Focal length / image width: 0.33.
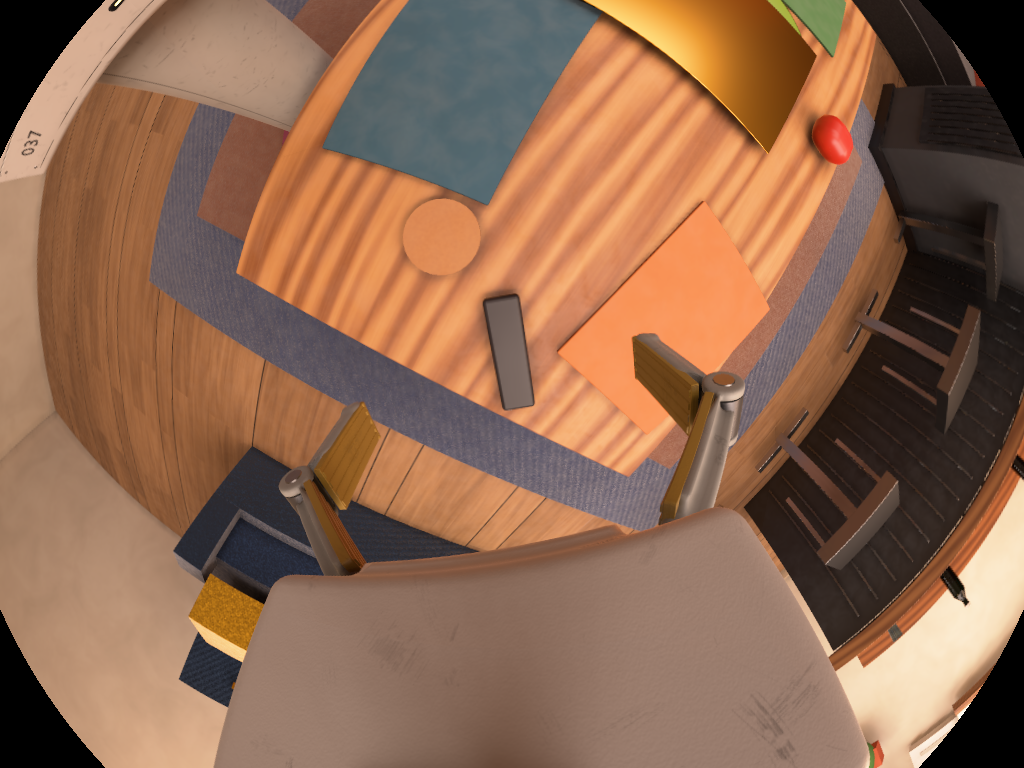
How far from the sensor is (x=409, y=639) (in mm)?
38

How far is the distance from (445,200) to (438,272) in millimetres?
94

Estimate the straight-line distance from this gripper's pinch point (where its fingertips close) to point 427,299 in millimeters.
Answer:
309

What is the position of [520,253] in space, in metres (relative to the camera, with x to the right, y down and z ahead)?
(0.011, -0.170, 0.417)

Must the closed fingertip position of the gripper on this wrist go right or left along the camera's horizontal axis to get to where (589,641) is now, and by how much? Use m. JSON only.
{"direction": "right", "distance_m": 0.017}

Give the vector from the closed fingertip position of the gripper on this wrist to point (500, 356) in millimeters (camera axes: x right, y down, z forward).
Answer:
(-9, -40, 288)

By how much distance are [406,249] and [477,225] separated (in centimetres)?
9.6

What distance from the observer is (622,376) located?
49.5cm

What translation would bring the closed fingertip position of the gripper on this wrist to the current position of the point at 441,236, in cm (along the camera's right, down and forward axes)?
(-8.2, -18.8, 21.8)

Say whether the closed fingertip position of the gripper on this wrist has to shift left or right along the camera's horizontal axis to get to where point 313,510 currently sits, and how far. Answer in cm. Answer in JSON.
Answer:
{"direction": "left", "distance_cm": 6.1}

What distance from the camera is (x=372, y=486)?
1210 mm

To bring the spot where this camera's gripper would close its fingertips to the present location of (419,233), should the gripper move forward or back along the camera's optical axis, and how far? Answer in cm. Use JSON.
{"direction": "forward", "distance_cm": 21.4}

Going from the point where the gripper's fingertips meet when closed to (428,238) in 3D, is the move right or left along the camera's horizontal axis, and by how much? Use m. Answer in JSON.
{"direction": "left", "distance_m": 0.099}

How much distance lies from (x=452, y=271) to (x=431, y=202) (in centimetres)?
9.5

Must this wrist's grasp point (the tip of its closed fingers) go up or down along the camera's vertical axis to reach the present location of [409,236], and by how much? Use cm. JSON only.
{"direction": "up", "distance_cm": 19.0}

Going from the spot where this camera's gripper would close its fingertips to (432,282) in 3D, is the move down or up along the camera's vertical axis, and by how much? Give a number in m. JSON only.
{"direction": "up", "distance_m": 0.138}

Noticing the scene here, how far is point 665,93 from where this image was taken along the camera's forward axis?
31.3cm

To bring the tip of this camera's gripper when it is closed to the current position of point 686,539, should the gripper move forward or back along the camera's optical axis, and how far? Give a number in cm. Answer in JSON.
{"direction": "back", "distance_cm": 12.9}

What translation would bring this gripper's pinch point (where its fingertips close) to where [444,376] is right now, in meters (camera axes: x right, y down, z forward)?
(-0.092, -0.014, 0.316)

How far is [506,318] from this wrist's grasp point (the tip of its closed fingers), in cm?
27.9
